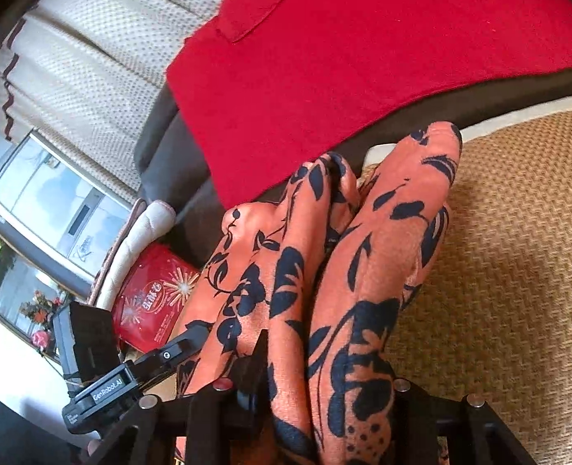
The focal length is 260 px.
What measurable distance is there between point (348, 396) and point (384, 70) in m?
0.376

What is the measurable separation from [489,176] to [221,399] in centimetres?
22.5

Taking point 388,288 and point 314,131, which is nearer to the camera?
point 388,288

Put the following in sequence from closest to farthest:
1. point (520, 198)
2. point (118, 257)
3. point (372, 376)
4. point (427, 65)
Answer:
point (372, 376), point (520, 198), point (427, 65), point (118, 257)

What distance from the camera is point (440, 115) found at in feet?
0.866

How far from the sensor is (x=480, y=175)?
0.159 metres

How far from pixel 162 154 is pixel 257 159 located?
0.368m

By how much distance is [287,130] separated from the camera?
1.350 ft

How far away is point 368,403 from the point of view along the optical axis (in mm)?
54

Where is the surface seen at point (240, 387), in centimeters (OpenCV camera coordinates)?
(-1.6, 5.0, 7.2)

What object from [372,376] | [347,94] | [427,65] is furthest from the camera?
[347,94]

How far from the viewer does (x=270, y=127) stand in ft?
1.396

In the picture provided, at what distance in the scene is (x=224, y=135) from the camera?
48.6 cm

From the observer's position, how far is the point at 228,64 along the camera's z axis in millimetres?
418

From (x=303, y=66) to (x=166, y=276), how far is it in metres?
0.635

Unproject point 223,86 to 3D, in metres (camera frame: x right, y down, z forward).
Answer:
(-0.128, -0.297, 0.442)

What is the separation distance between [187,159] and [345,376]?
0.643 meters

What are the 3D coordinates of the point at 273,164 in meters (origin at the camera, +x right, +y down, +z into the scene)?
(-0.025, -0.126, 0.455)

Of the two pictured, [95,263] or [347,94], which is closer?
[347,94]

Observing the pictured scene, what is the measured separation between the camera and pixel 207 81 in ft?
1.504

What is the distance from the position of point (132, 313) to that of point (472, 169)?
2.531 feet

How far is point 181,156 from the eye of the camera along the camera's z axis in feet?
1.990

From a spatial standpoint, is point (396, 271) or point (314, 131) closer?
point (396, 271)
